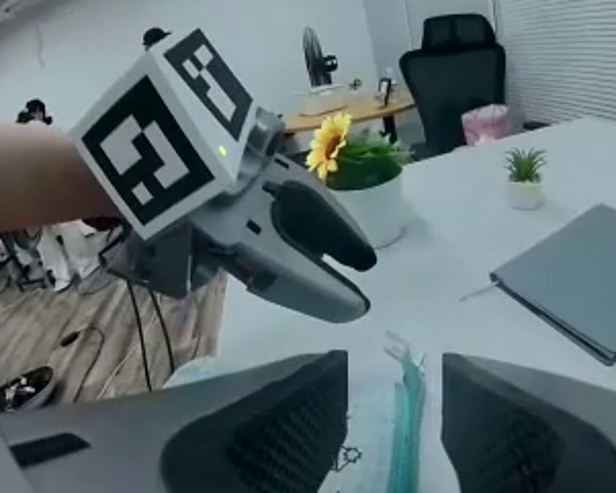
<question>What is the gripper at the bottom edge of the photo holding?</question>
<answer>Nothing, its jaws are open.</answer>
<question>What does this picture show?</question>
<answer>It shows two grippers working above a white table with a teal strip, potted plants and a grey folder-like item in an office-like room.</answer>
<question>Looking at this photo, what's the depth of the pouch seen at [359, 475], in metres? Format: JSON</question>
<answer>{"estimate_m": 0.177}</answer>
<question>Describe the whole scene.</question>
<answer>Two grippers are over a white table, one with black-and-white square markers on it and the other reaching in from the bottom edge near a teal zipper-like strip. A potted sunflower, a small potted plant and a grey folder or notebook are also on the table. Behind it are a black office chair, a wooden desk and a pink bag or bin, with a wood-look floor to the left.</answer>
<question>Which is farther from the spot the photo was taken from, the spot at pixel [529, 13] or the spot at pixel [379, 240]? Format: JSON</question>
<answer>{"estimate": "spot at pixel [529, 13]"}</answer>
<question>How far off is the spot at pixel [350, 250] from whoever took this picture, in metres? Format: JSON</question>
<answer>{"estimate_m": 0.219}</answer>
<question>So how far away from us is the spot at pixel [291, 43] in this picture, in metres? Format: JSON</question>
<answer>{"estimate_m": 2.566}</answer>
